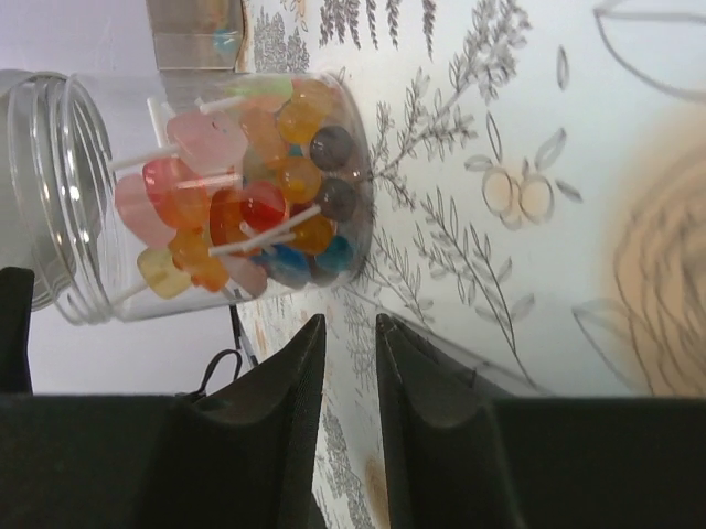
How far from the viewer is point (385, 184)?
0.442ft

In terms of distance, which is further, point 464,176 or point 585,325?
point 464,176

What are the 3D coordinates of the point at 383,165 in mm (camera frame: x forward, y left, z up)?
(134, -9, 32)

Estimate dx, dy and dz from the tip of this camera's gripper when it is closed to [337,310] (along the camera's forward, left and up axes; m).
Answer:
(0.054, 0.006, 0.000)

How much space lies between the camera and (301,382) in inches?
3.65

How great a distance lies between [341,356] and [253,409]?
0.141 metres

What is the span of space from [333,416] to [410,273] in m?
0.142

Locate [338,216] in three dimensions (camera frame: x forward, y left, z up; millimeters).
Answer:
(142, 5, 17)

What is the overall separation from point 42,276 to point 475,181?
0.455ft

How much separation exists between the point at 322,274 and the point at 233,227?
3.9 centimetres

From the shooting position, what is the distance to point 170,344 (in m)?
0.785

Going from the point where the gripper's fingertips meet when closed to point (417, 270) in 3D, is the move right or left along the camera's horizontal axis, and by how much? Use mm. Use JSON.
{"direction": "right", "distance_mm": 20}

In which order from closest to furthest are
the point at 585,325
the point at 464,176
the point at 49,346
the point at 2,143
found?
the point at 585,325 < the point at 464,176 < the point at 2,143 < the point at 49,346

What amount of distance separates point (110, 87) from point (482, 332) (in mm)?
128

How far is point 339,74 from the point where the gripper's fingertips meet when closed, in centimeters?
9.0

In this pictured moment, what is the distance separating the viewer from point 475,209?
3.74 inches

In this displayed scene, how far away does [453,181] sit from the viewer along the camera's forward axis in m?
0.101

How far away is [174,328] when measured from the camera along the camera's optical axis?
0.783 metres

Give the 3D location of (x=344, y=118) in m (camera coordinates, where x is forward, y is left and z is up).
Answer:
(0.143, 0.003, 0.050)

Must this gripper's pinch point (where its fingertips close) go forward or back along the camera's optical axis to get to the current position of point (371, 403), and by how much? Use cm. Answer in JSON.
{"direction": "forward", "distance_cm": 3.1}

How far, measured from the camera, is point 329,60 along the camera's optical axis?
0.163 metres

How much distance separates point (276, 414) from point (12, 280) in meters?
0.120

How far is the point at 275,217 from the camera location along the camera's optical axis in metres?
0.133

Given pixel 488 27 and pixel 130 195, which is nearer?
pixel 488 27

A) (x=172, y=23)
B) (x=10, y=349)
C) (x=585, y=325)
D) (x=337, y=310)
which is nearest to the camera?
(x=585, y=325)

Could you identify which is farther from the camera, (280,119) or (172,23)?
(172,23)

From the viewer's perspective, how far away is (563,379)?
0.259 ft
